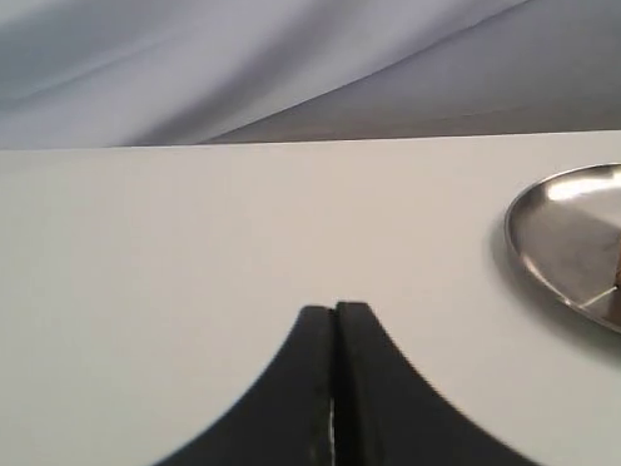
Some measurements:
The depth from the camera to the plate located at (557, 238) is 48 centimeters.
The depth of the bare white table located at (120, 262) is 50 centimeters.
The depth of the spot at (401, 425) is 7 centimeters.
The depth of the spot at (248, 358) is 40 centimeters.
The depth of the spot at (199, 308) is 44 centimeters.
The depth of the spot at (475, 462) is 6 centimeters.
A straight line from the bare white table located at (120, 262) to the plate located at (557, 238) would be 35 centimeters long.
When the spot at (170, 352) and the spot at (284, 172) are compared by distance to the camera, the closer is the spot at (170, 352).
